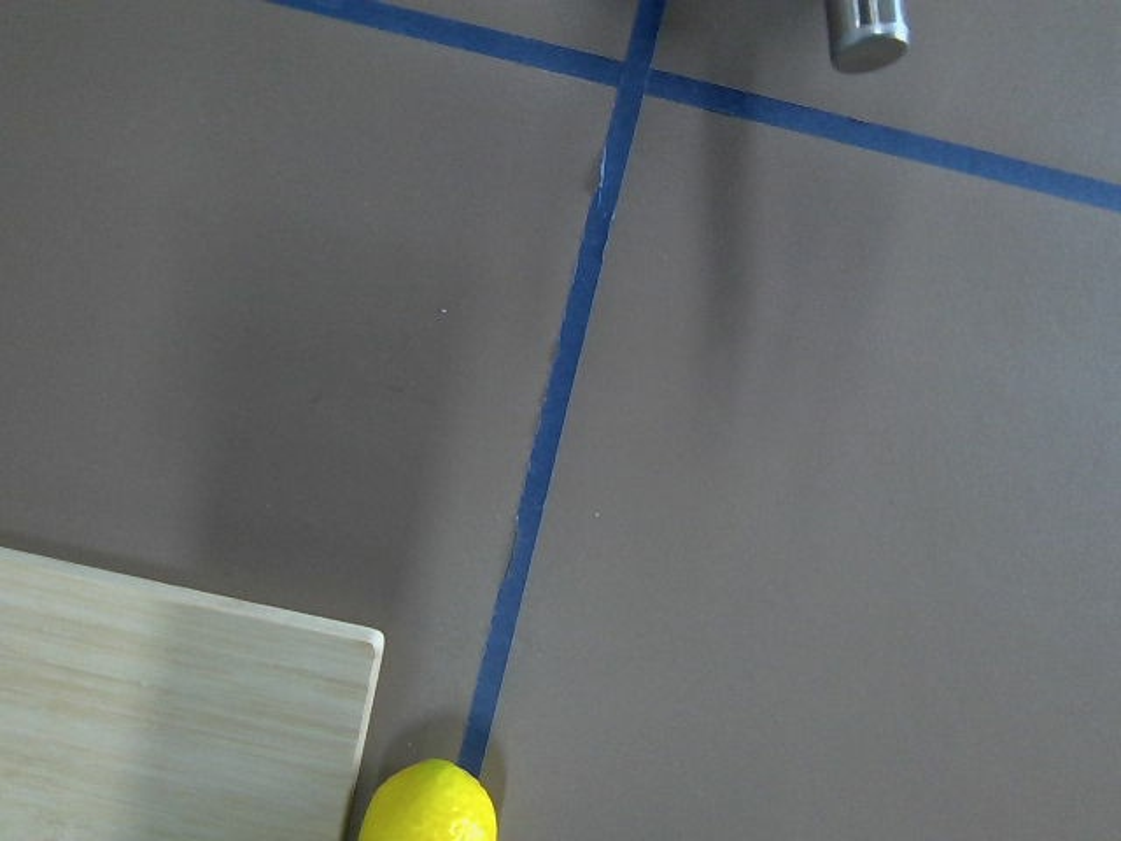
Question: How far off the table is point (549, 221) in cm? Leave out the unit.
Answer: 0.0

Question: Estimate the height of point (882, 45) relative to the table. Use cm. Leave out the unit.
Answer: 11.8

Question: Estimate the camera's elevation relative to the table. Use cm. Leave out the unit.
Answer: 32.6

